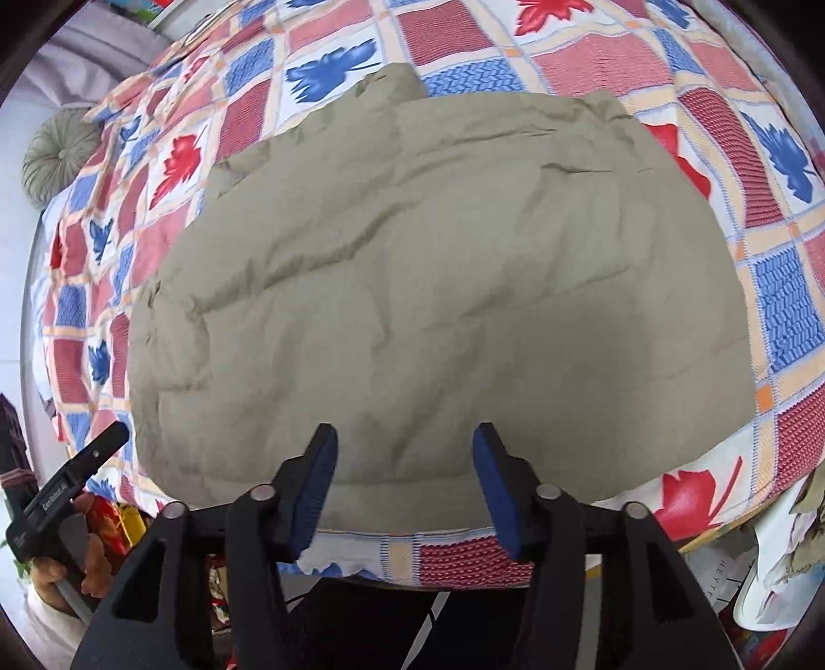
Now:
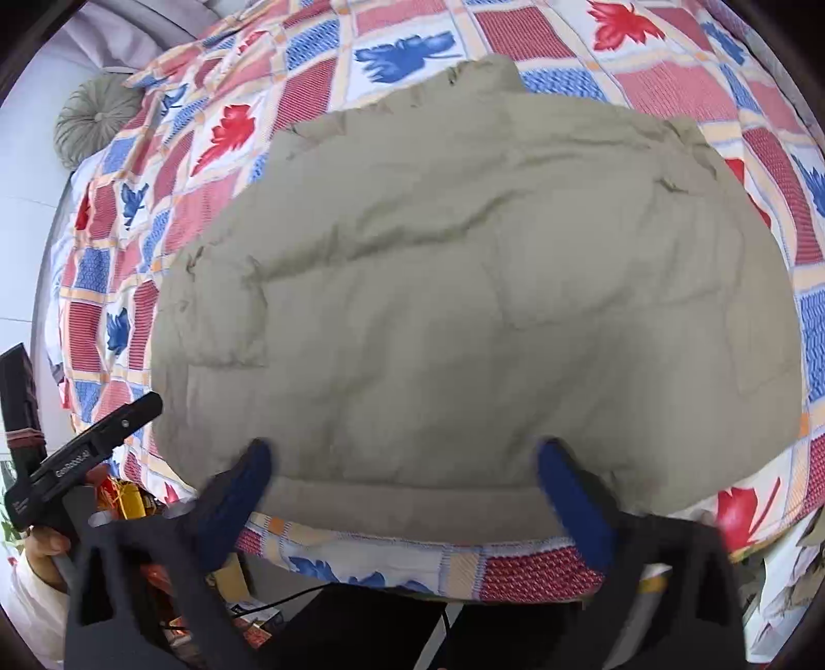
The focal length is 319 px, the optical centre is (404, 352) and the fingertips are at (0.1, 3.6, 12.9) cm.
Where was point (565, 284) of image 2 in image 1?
[442, 291]
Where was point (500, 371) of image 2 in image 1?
[385, 378]
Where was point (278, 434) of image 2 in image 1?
[226, 446]
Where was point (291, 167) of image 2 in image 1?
[220, 205]
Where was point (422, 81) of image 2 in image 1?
[338, 98]
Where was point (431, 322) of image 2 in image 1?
[326, 339]
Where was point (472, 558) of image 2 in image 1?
[407, 547]
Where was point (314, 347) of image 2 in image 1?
[243, 368]
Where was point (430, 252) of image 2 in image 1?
[324, 275]
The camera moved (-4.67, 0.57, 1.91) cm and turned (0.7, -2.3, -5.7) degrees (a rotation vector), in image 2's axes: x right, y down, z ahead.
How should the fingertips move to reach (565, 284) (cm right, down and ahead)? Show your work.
In image 1: (442, 291)
Lens distortion: too large to triangulate
Depth ~ 13.0 cm
Right of the camera ~ 7.4 cm
Down from the camera ~ -3.1 cm
From the fingertips = (right, down, depth) - fingertips = (7.4, -3.1, 13.0) - (0.1, 3.6, 12.9) = (7.3, -6.7, 0.1) cm
Would closing now pinch that exact spot? no
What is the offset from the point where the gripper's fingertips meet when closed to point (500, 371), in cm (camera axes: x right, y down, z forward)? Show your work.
In image 1: (385, 378)
Lens distortion: small
Corrected for the turn = (385, 378) rotated by (-0.7, 2.3, 5.7) degrees = (395, 380)
Disparity in x = 395 - 500 = -105 px
Pixels from centre = 395 - 404 = -9 px
Depth = (focal length * move right - pixels from centre * move ahead) / disparity = (319 * (-4.67) - (-9) * 1.91) / (-105) = (-1489.73 - (-17.19)) / (-105) = -1472.54 / (-105) = 14.0 cm
Right of the camera ~ 4.4 cm
Down from the camera ~ 0.9 cm
From the fingertips = (right, down, depth) - fingertips = (4.4, 0.9, 14.0) - (0.1, 3.6, 12.9) = (4.3, -2.7, 1.1) cm
Would closing now pinch that exact spot? no
